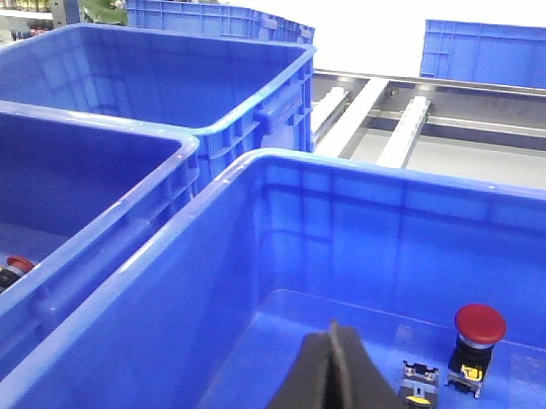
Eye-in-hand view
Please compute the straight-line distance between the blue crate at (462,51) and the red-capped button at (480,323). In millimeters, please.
approx. 882 mm
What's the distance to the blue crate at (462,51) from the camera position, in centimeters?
approx. 110.1 cm
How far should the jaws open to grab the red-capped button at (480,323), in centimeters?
approx. 3.6 cm
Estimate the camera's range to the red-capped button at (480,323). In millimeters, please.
approx. 375 mm
